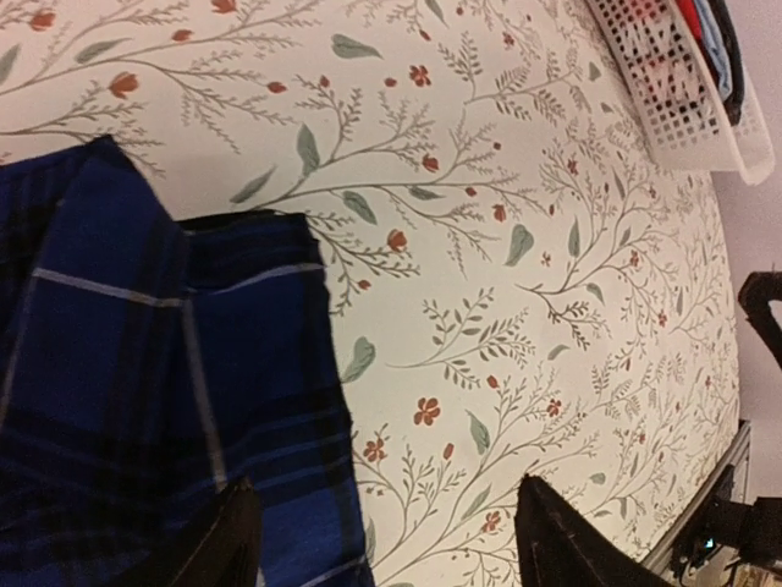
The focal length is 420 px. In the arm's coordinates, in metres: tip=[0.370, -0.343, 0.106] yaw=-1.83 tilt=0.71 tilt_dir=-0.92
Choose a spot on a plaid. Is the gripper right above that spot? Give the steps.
Plaid: pixel (166, 354)
Where the gripper would land: (325, 450)
Gap right in the picture ≈ -0.051 m
Gap up in the picture ≈ 0.034 m
Picture right, in the arm's axes = (cos(yaw), sin(yaw)) = (cos(-1.83), sin(-1.83)) = (-0.256, -0.967)
Picture up, in the arm's axes = (-sin(yaw), cos(yaw)) = (0.967, -0.256)
Move = gap right × picture right + gap up × picture up = -0.051 × (-0.256, -0.967) + 0.034 × (0.967, -0.256) = (0.046, 0.041) m
Goal = tip + move = (0.370, -0.343) + (0.046, 0.041) = (0.416, -0.302) m
Length of the move = √(0.046² + 0.041²) = 0.062 m
Lined up (within 0.02 m)? 0.062 ≥ 0.02, so no
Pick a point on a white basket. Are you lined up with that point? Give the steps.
White basket: pixel (690, 135)
Where the gripper would land: (325, 450)
Gap right in the picture ≈ 0.340 m
Gap up in the picture ≈ 0.211 m
Picture right, in the arm's axes = (cos(yaw), sin(yaw)) = (cos(-1.83), sin(-1.83)) = (-0.256, -0.967)
Picture up, in the arm's axes = (-sin(yaw), cos(yaw)) = (0.967, -0.256)
Move = gap right × picture right + gap up × picture up = 0.340 × (-0.256, -0.967) + 0.211 × (0.967, -0.256) = (0.117, -0.383) m
Goal = tip + move = (0.370, -0.343) + (0.117, -0.383) = (0.487, -0.726) m
Length of the move = √(0.117² + (-0.383)²) = 0.400 m
Lined up (within 0.02 m)? 0.400 ≥ 0.02, so no
